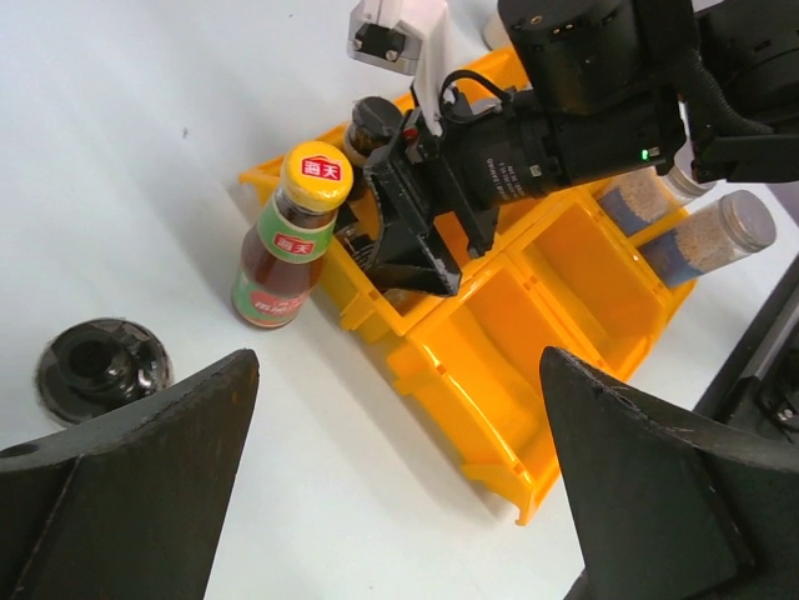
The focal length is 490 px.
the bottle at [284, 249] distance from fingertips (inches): 5.7
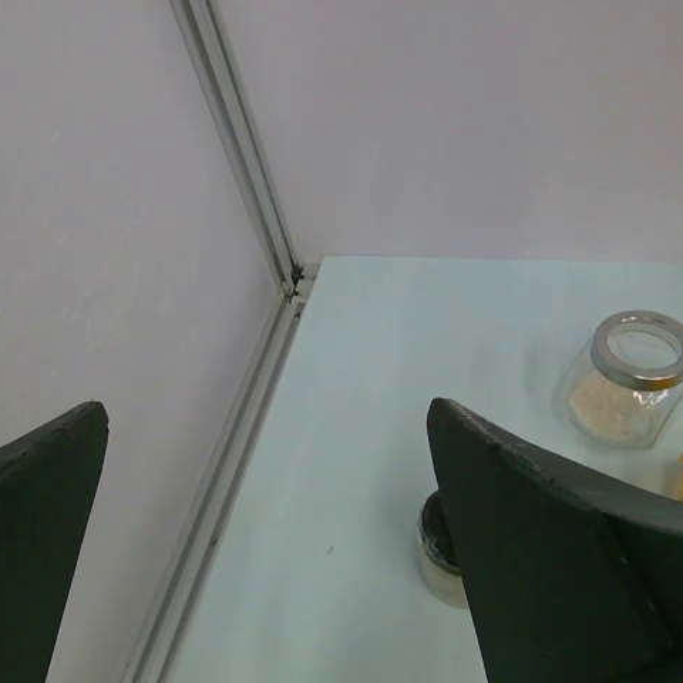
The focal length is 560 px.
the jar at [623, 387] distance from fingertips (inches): 15.8
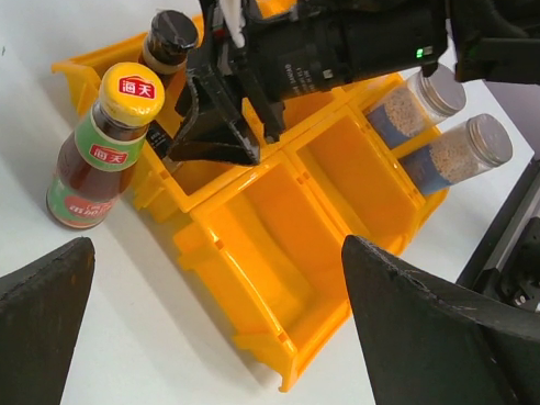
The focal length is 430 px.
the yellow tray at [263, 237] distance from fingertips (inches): 12.1
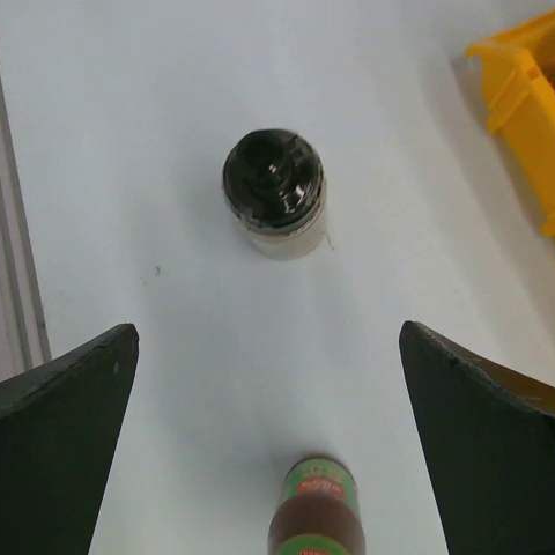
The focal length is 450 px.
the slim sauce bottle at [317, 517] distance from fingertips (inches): 5.1
